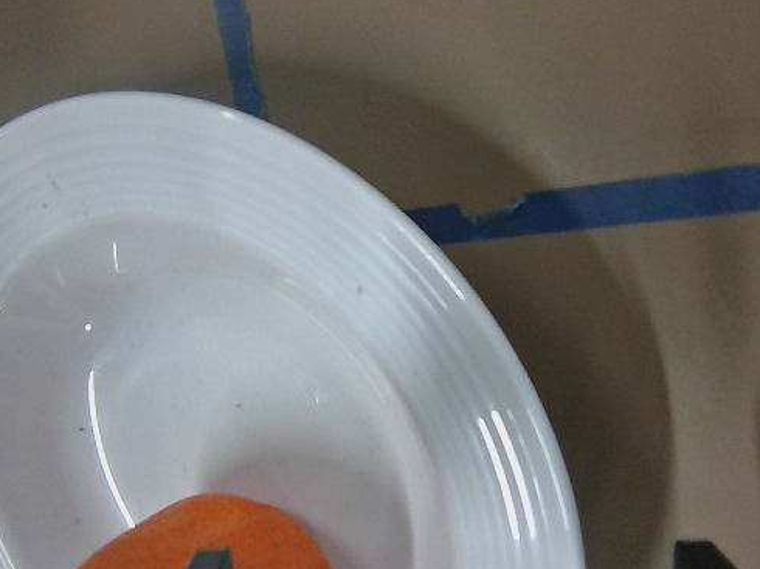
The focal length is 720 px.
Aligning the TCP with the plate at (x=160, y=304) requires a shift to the left.
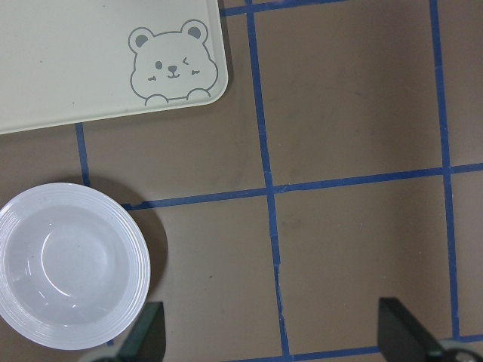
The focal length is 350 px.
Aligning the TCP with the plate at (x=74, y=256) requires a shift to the left.
